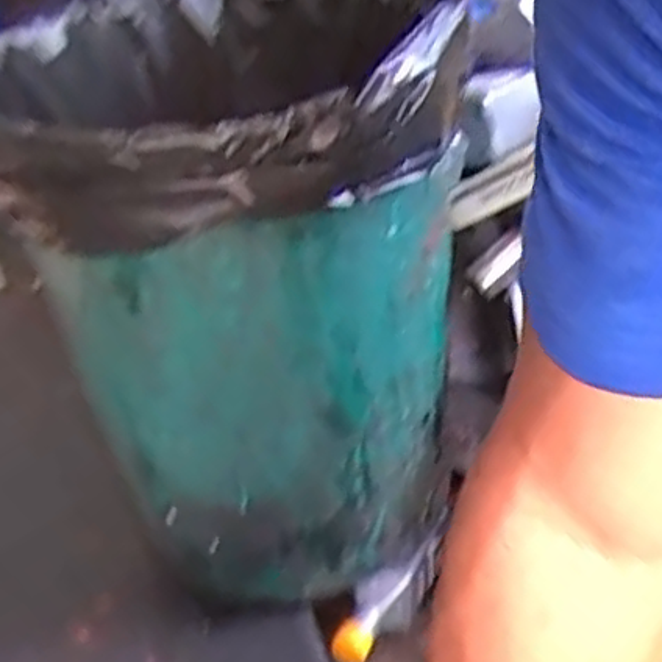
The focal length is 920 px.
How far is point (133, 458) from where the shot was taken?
0.916 metres

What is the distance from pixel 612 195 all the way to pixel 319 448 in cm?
58.4

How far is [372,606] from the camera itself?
0.995 metres

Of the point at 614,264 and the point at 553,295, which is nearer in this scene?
the point at 614,264

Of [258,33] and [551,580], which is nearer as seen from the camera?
[551,580]

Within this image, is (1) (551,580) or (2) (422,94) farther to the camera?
(2) (422,94)

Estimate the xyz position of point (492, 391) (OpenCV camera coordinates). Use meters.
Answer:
(0.216, 0.080, 1.218)

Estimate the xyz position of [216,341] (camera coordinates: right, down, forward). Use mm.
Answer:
(-94, 10, 781)

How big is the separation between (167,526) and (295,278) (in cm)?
34.8

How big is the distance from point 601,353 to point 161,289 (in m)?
0.502

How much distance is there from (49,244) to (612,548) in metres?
0.581

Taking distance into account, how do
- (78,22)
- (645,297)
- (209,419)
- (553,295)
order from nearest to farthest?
1. (645,297)
2. (553,295)
3. (209,419)
4. (78,22)

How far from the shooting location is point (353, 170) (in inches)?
26.86

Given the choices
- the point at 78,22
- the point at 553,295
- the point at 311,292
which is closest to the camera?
the point at 553,295

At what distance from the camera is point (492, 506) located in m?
0.345

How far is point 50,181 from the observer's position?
69.6cm

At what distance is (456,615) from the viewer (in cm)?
35.6

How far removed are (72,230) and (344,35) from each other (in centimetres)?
39.5

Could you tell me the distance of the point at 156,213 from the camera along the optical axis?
712mm

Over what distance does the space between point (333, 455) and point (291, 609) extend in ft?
0.776

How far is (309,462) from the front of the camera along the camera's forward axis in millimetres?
849

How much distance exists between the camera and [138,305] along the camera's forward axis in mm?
759

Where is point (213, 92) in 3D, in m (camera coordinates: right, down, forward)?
(-0.121, -0.247, 1.019)
